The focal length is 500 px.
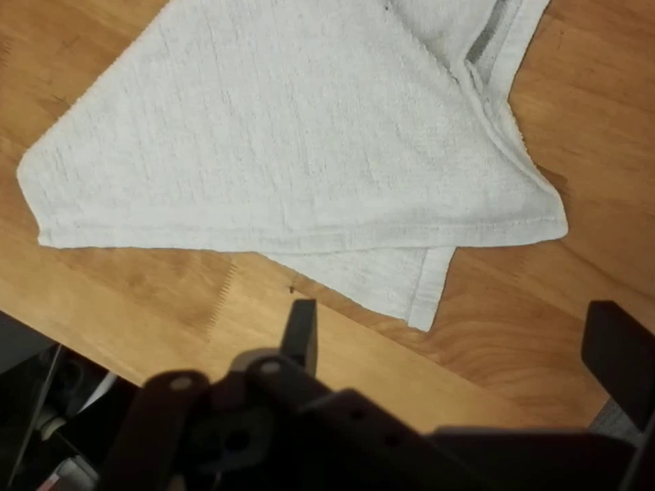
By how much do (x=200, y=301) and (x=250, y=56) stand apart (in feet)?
0.605

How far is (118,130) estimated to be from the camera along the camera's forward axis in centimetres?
36.6

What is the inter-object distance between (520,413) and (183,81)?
332mm

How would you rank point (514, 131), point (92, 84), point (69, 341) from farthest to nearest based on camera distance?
point (69, 341) > point (92, 84) > point (514, 131)

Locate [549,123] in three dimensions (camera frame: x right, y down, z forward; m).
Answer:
(0.137, -0.076, 0.302)

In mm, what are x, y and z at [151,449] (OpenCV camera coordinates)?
(-31, 36, 90)

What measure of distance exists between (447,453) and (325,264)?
0.932 ft

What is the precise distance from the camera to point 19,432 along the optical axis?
159.2 centimetres

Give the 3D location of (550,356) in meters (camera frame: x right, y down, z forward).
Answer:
(0.155, 0.077, 0.337)

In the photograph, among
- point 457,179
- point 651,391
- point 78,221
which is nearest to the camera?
point 651,391

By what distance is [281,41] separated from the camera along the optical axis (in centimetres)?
33.0

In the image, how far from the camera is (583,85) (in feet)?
0.958

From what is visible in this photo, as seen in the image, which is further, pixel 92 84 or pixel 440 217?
pixel 92 84

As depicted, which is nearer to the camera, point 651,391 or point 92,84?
point 651,391

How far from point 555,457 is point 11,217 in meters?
0.451

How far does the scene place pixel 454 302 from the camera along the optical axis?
13.58 inches

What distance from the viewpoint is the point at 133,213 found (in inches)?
15.17

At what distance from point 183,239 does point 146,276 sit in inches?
2.01

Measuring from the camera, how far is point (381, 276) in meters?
0.352

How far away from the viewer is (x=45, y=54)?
37.6 centimetres

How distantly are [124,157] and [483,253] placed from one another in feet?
0.865

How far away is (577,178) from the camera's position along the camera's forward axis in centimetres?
30.5

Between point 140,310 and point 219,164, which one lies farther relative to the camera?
point 140,310
